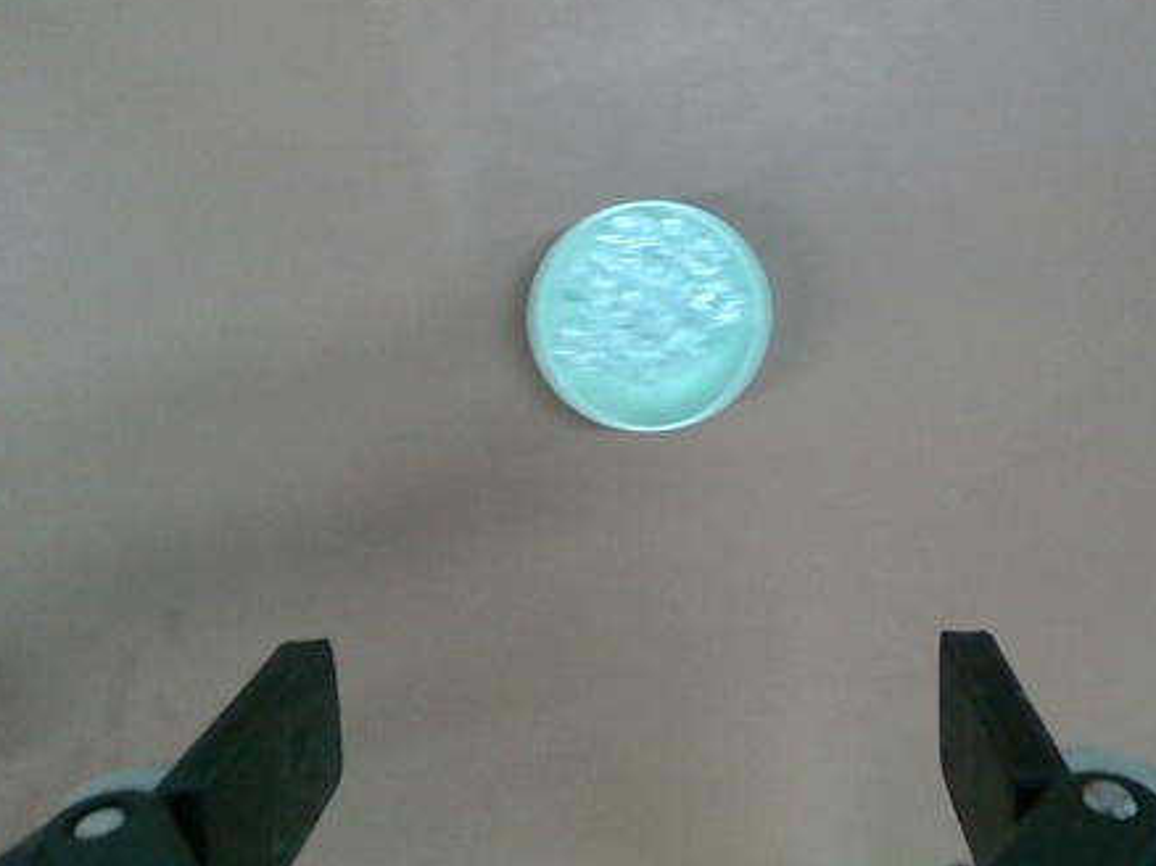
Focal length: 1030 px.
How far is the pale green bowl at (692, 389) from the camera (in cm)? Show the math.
True size ≈ 14.0 cm
Edge pixels: (529, 316), (771, 316)
Size in pixels = 771 − 529 = 242 px
Distance = focal length × true size / size in pixels = 1030 × 14.0 / 242 = 59.6 cm
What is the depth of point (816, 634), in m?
0.676
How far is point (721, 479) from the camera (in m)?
0.657
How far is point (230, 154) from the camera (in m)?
0.603
